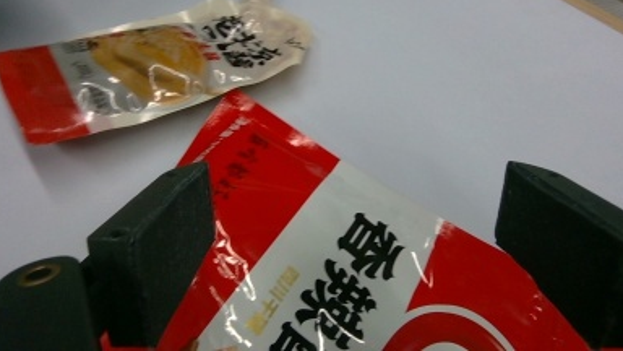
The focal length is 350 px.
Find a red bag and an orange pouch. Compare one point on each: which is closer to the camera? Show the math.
Red bag: at (364, 278), depth ≈ 14.1 cm
Orange pouch: at (151, 62), depth ≈ 17.1 cm
Comparison: 14.1 < 17.1
Closer to the camera: red bag
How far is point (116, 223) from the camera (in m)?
0.065
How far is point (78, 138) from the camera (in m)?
0.165
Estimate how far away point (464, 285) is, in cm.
15.0
